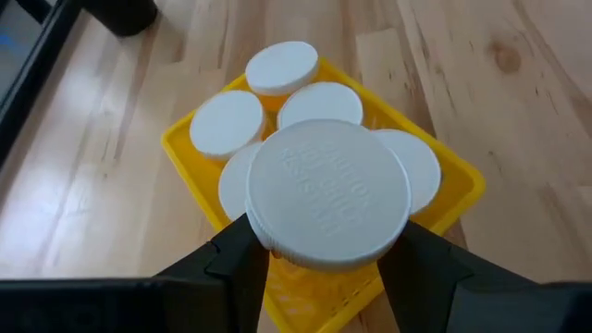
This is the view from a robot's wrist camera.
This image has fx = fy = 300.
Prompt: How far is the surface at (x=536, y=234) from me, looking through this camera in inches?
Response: 7

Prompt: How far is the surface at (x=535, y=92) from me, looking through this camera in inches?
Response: 8

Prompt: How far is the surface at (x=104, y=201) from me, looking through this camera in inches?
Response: 10

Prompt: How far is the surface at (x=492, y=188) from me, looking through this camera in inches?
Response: 8

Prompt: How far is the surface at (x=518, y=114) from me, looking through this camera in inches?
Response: 8

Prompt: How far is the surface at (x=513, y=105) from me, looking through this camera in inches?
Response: 8

